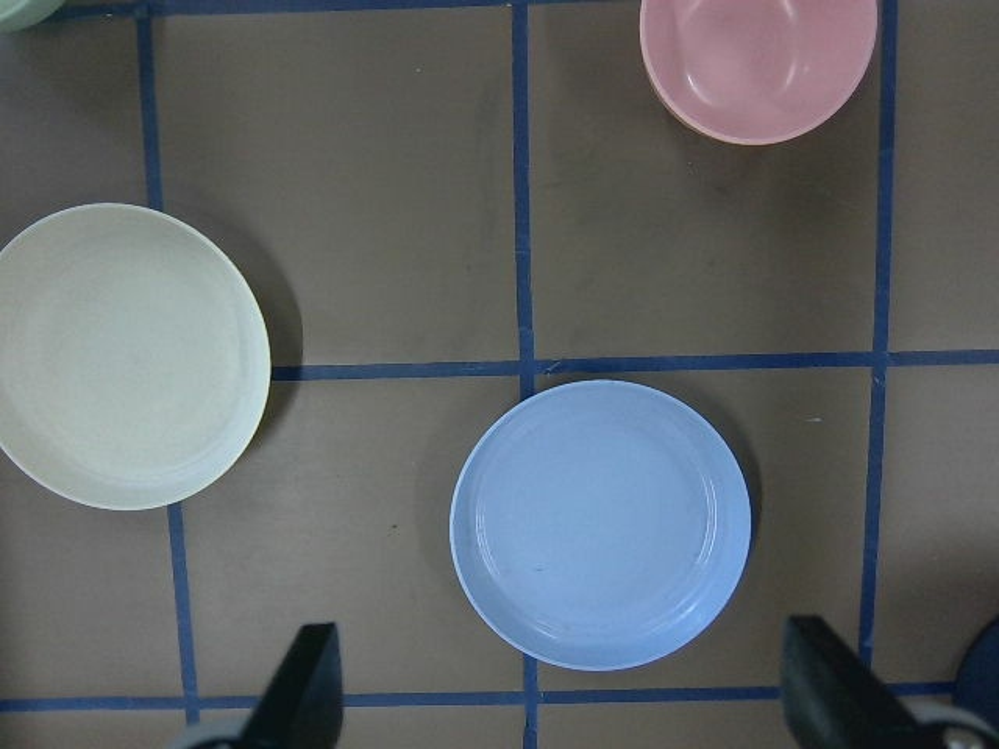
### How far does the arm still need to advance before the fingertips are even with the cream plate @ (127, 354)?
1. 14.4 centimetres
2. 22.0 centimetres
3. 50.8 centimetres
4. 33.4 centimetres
4

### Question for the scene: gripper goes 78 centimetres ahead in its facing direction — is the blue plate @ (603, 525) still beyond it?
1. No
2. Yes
1

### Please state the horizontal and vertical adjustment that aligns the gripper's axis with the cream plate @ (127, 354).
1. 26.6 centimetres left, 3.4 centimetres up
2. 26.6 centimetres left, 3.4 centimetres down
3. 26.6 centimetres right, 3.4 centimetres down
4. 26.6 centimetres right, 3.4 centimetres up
1

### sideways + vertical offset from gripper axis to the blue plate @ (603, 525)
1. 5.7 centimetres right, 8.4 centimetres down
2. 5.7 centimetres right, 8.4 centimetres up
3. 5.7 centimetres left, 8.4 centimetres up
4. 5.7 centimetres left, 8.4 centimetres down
1

